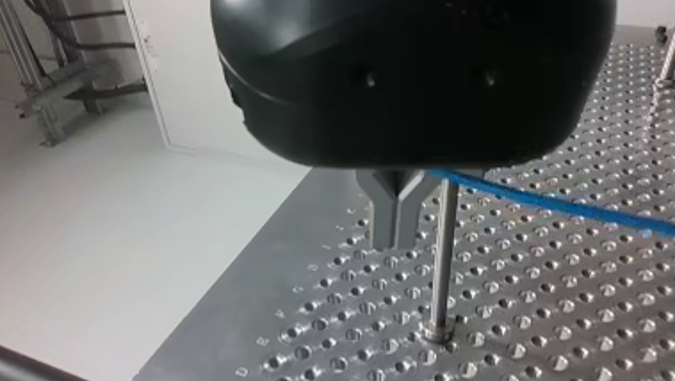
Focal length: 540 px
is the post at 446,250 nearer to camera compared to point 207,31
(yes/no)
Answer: Yes
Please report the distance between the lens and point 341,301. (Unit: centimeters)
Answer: ~30.4 centimetres
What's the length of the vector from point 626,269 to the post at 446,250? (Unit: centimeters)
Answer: ~13.5 centimetres
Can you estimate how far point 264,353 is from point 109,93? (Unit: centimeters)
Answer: ~192.4 centimetres
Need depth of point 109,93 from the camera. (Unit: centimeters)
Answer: ~198.1 centimetres
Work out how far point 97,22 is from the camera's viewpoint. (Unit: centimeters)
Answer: ~188.6 centimetres
